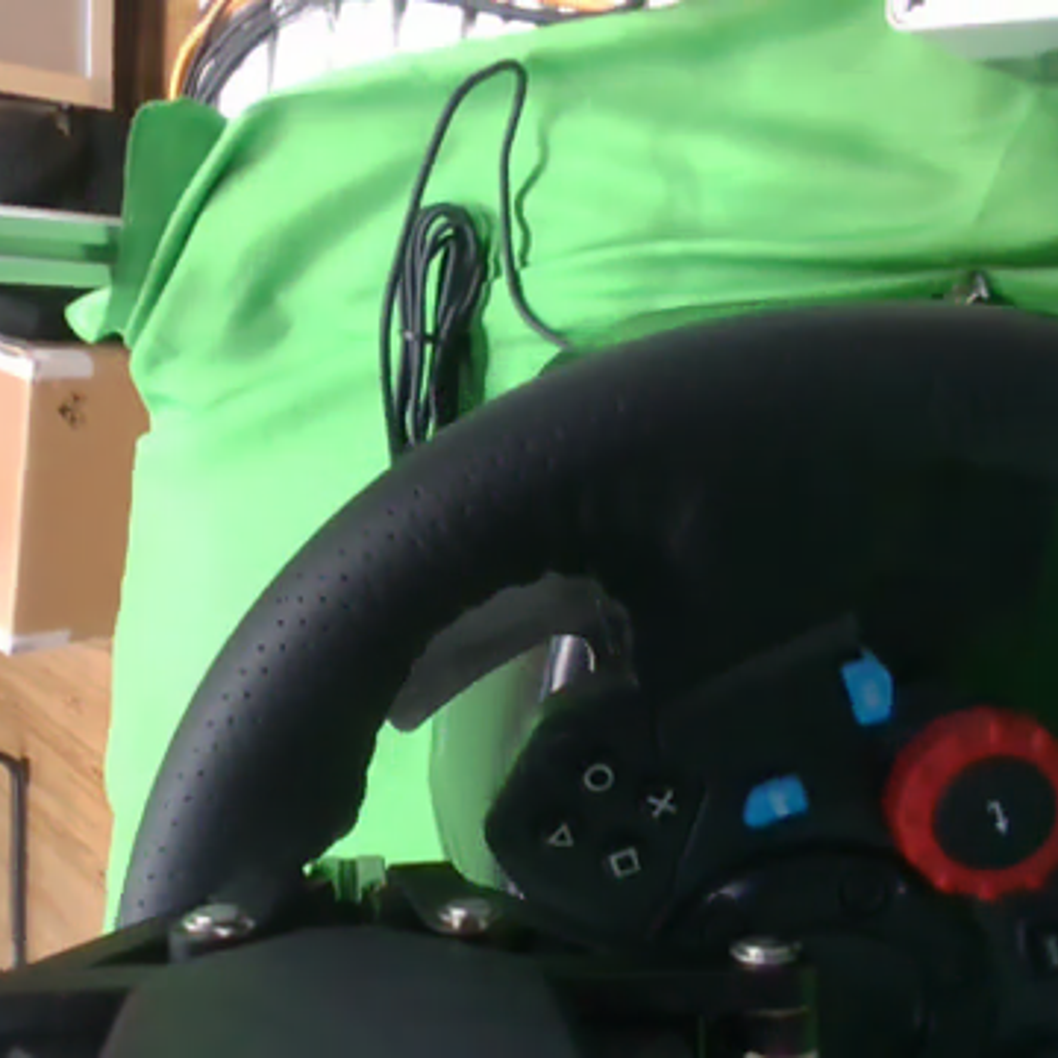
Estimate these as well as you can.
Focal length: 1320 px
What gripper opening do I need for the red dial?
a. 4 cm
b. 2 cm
a. 4 cm
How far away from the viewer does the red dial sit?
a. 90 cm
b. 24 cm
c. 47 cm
b. 24 cm
